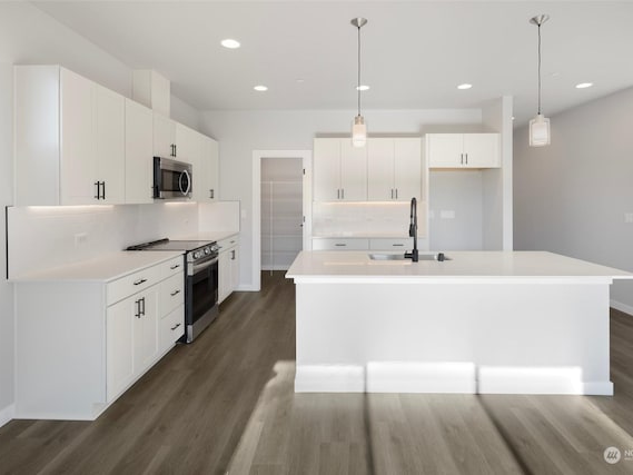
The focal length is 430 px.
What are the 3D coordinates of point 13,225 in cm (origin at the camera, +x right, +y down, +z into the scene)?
(-187, -8, 272)

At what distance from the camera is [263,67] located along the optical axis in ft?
13.8

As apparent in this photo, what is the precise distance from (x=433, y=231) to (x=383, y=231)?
2.40ft

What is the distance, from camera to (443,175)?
6.17m

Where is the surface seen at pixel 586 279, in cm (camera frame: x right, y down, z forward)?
(182, 28, 284)

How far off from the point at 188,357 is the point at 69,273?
1277 millimetres

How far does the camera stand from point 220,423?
2.61 metres

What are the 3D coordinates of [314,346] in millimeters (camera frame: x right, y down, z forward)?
(-14, 769, 3039)

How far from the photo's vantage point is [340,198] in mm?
5949

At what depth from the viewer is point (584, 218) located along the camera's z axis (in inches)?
221

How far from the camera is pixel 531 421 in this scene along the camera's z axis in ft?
8.38

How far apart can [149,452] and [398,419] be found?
4.64 feet

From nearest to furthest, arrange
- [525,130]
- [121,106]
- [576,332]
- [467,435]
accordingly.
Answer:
[467,435], [576,332], [121,106], [525,130]

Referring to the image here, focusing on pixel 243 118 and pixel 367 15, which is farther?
pixel 243 118

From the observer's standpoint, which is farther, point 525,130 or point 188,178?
point 525,130

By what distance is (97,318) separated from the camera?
8.72ft

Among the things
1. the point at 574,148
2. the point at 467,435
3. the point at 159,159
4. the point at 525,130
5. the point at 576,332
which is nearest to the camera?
the point at 467,435

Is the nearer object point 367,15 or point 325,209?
point 367,15

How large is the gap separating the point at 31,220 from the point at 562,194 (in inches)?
250

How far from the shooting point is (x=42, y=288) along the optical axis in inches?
106

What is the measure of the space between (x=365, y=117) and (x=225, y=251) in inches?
108

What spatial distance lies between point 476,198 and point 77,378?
533 cm

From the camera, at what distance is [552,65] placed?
403 cm
